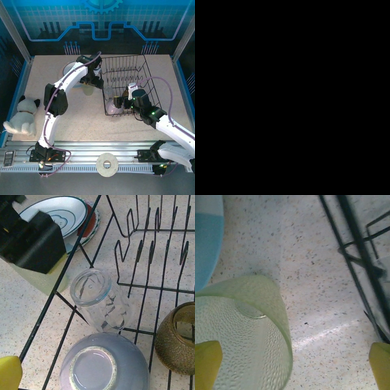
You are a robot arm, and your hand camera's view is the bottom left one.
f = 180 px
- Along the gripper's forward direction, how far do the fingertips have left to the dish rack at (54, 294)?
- About 12 cm
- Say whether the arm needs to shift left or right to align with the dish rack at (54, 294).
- Left
